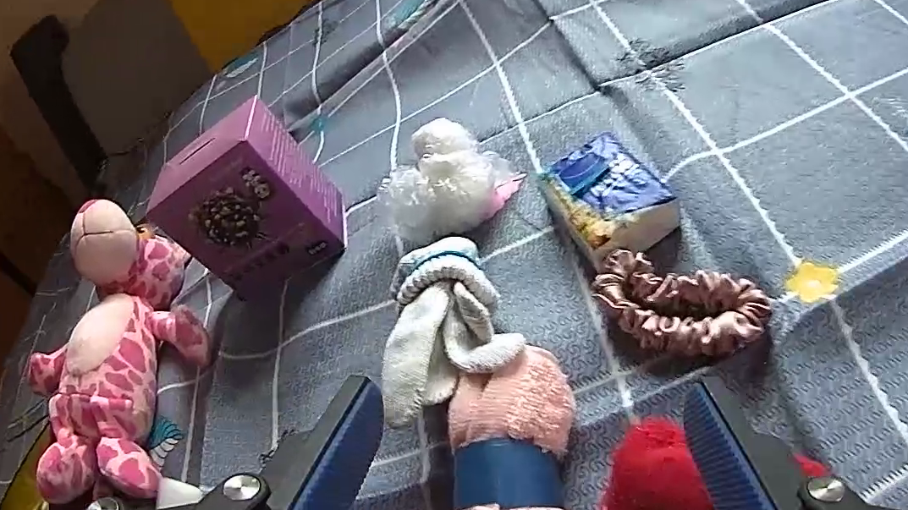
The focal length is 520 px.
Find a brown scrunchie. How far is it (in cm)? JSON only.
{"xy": [705, 313], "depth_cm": 22.7}
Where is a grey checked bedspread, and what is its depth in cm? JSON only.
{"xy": [870, 125], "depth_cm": 26.2}
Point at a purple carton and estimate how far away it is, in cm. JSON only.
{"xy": [239, 198], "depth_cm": 30.6}
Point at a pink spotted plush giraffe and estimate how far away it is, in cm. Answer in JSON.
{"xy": [99, 381], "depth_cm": 27.9}
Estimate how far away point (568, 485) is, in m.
0.207
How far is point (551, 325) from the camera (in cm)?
26.4
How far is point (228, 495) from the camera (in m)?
0.069
